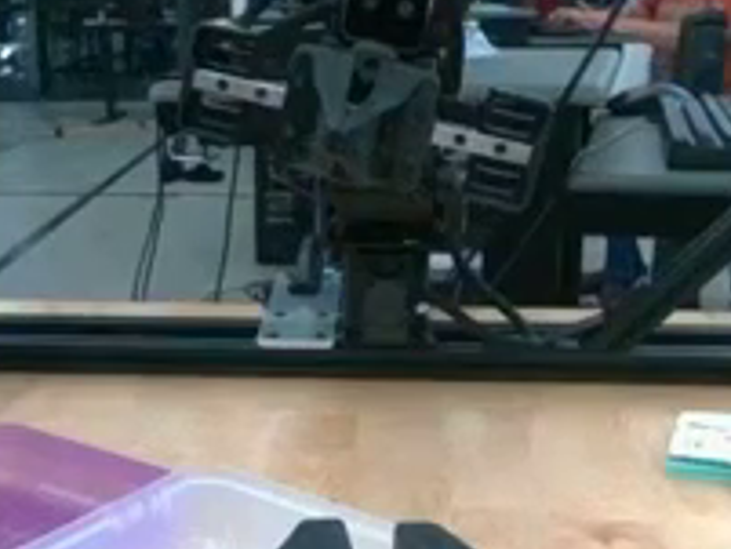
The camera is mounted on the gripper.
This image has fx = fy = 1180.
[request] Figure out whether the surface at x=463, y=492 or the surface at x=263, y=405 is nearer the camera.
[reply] The surface at x=463, y=492.
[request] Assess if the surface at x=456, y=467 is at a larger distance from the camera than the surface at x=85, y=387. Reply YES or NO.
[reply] NO.
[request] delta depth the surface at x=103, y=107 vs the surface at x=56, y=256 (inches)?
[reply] 33.0in.
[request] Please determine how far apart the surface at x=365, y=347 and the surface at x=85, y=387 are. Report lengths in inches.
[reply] 7.2in.
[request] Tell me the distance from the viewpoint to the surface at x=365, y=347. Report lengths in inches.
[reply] 30.4in.
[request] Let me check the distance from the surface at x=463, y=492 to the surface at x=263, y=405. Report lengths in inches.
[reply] 6.6in.
